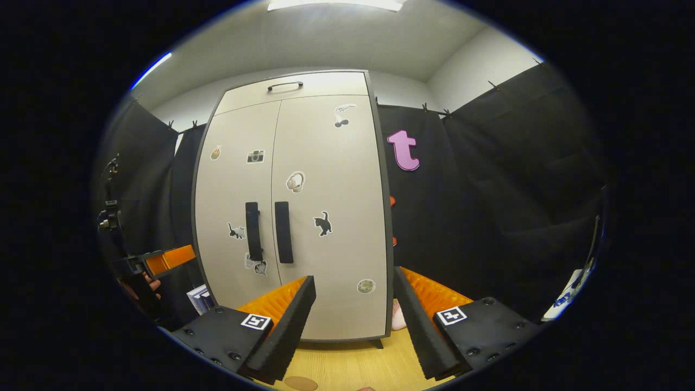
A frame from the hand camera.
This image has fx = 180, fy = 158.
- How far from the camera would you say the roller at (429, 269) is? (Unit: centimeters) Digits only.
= No roller in this image
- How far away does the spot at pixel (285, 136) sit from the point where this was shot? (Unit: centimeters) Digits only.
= 42.0
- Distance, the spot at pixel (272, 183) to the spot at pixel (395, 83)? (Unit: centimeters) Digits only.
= 225.1
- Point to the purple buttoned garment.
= Not in the image
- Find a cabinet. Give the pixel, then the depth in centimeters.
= (326, 228), 39.7cm
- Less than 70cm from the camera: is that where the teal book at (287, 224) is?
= No teal book in this image
